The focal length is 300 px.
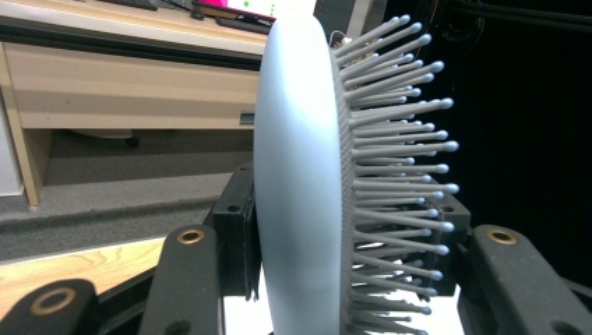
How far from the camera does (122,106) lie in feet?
3.72

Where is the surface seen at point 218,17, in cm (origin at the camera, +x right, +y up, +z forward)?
(-35.3, 68.7, 138.2)

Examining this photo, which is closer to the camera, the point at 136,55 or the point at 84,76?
the point at 136,55

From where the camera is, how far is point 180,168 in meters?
1.59

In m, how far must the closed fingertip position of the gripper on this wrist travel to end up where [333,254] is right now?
0.05

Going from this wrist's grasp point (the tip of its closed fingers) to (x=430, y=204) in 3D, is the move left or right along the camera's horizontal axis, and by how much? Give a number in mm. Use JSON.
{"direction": "right", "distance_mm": 27}

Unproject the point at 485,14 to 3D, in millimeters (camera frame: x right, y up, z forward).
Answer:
(668, 536, 1054)

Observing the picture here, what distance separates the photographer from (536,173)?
1.02m

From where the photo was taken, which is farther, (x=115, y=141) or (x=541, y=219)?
(x=115, y=141)

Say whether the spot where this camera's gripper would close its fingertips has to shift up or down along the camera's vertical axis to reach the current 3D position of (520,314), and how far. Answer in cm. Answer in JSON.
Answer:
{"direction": "down", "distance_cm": 1.8}

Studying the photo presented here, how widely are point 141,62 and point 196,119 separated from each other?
0.30m

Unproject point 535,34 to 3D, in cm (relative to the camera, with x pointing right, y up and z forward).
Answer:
(79.1, 43.8, 98.9)

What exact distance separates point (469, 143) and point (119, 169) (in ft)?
5.21

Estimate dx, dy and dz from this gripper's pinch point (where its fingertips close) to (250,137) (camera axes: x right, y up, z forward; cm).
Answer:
(-32.0, 20.9, 198.2)

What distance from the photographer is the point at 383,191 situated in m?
0.08

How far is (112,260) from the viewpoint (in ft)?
1.05

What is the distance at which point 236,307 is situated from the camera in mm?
284

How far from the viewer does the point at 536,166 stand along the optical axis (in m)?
1.02

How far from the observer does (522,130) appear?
104.6 cm

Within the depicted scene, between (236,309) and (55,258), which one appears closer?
(236,309)

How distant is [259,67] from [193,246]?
0.94m

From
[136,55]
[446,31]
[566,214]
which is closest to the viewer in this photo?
[136,55]

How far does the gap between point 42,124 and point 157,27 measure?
0.54 metres

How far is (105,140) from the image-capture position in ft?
5.41

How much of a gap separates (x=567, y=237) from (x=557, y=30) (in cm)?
65.1

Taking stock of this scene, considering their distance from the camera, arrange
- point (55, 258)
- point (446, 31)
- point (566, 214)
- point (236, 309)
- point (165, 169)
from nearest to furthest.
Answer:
point (236, 309) → point (55, 258) → point (566, 214) → point (446, 31) → point (165, 169)

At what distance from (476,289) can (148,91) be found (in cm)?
126.9
